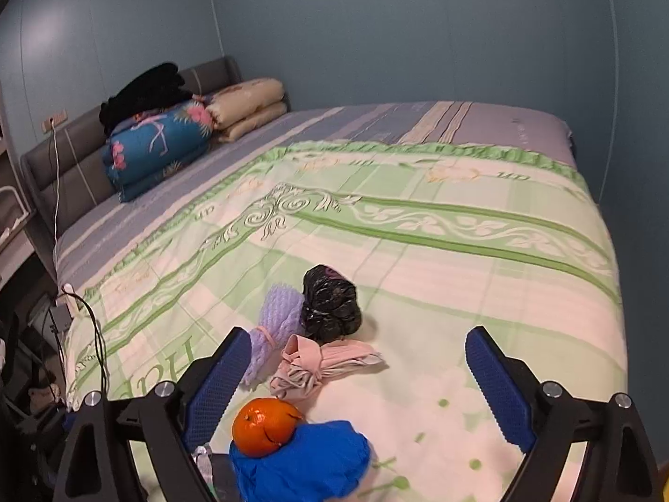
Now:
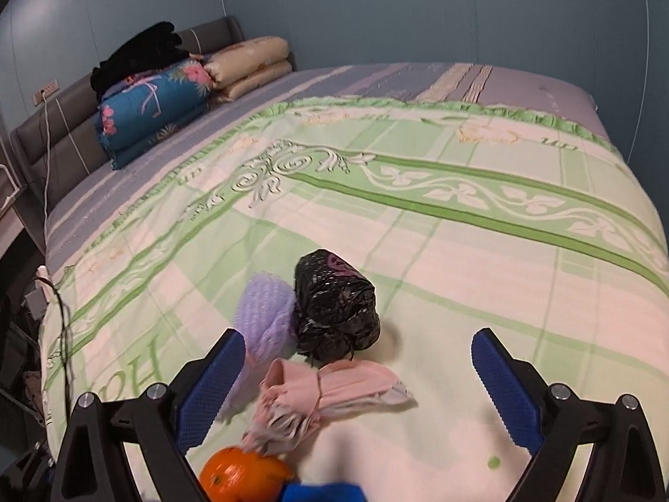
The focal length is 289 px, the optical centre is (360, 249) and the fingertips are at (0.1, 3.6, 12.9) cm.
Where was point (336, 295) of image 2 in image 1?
[331, 291]
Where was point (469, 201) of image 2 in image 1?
[430, 229]
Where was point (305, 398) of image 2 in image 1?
[312, 360]
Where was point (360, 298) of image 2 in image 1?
[346, 292]
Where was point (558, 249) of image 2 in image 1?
[496, 259]
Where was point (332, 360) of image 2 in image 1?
[329, 340]
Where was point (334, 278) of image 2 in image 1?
[330, 280]
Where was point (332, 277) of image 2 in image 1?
[328, 279]
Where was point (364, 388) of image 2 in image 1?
[351, 354]
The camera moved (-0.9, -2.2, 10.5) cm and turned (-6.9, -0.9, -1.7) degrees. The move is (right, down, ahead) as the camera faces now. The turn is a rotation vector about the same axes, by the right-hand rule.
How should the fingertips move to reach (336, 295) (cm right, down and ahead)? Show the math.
In image 1: (331, 291)
Lens distortion: small
Without the rotation = (331, 291) rotated by (6.9, 0.9, 1.7) degrees = (335, 255)
Disparity in y = 255 - 295 = -40 px
Pixels from centre = 255 - 249 = 6 px
Depth = (focal length × move down - pixels from centre × move ahead) / disparity = (289 × (-2.2) - 6 × 10.5) / (-40) = (-635.8 - 63) / (-40) = -698.8 / (-40) = 17.5 cm
Right of the camera = (x - centre x) × depth / focal length = (336 - 360) × 17.5 / 289 = -1.5 cm
Down from the camera = (y - centre y) × depth / focal length = (295 - 249) × 17.5 / 289 = 2.8 cm
From the fingertips = (right, down, depth) - fingertips = (-1.5, 2.8, 17.5) - (0.1, 3.6, 12.9) = (-1.6, -0.8, 4.6) cm
Would the fingertips close on that exact spot? no
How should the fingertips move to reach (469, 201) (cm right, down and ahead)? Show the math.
In image 1: (430, 229)
Lens distortion: too large to triangulate
Depth ≈ 30.0 cm
Right of the camera ≈ 12.1 cm
Down from the camera ≈ -5.3 cm
From the fingertips = (right, down, depth) - fingertips = (12.1, -5.3, 30.0) - (0.1, 3.6, 12.9) = (12.0, -8.9, 17.1) cm
Would the fingertips close on that exact spot? no
